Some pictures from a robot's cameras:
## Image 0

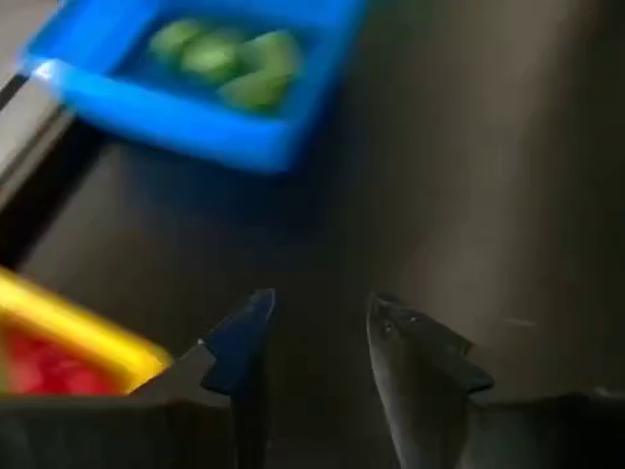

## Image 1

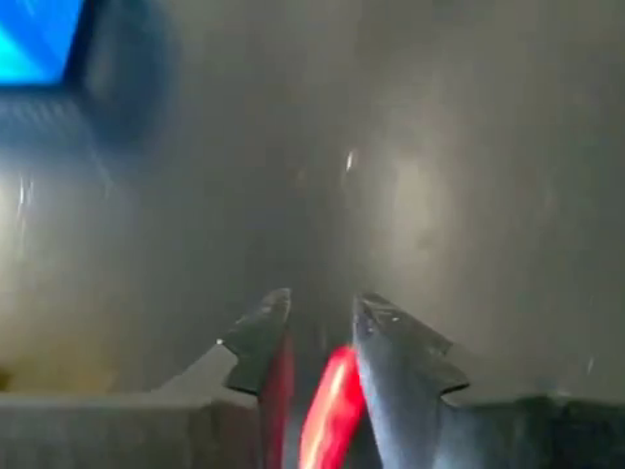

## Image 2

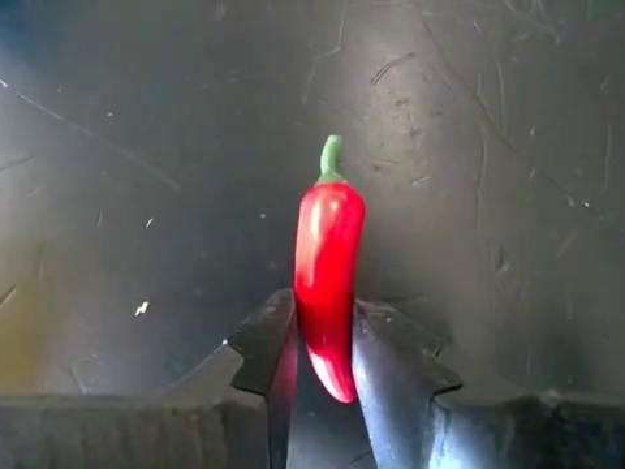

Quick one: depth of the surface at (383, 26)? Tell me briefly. 11.0 centimetres or so.
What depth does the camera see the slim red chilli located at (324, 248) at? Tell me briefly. It's roughly 9.0 centimetres from the lens.
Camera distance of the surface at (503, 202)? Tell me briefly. Looks like 10.5 centimetres.
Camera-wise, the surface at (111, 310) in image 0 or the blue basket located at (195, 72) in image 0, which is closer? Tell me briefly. I'd say the surface at (111, 310) in image 0.
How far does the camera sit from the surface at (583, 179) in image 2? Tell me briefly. Maybe 10.4 centimetres.
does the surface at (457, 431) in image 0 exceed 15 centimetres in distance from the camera No
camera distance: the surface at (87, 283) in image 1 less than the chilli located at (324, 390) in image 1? No
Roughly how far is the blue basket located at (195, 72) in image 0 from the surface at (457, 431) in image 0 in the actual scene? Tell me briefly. I'd say 24.8 centimetres.
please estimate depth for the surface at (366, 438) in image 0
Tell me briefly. It's 17.1 centimetres away.
